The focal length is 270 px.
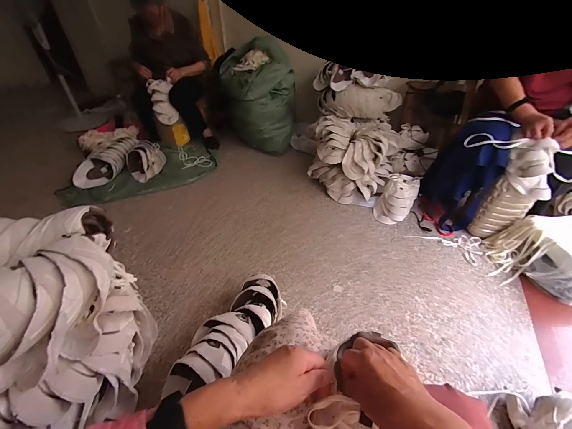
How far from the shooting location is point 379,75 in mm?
1566

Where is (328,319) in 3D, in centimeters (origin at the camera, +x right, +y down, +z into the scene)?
(14.1, 35.3, 89.6)

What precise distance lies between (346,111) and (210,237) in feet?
3.725

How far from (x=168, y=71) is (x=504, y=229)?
6.270 feet

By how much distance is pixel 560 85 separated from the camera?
1.040 meters

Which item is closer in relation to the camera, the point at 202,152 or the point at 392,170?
the point at 392,170

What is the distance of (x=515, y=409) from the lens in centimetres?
67.0

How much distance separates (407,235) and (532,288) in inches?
18.06

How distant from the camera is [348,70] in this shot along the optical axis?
5.297 feet

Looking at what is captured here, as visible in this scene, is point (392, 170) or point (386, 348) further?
point (392, 170)

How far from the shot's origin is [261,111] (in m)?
1.567

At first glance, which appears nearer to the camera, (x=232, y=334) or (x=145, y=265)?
(x=232, y=334)

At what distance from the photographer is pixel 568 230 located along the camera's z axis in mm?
1164

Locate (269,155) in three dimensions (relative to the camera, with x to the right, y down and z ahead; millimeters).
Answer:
(-109, -387, 1757)

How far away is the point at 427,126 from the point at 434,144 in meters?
0.138

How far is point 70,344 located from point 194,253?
0.614m

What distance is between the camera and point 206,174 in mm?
1580

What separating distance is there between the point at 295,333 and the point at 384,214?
3.302ft

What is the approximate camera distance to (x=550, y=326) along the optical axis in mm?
897

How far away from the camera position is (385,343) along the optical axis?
0.371 meters

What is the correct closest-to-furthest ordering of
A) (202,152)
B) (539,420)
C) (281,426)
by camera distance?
(281,426) < (539,420) < (202,152)

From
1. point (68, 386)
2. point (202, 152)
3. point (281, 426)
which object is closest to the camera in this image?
point (281, 426)

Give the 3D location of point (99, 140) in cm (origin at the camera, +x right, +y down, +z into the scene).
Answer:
(-111.5, -44.3, 159.5)
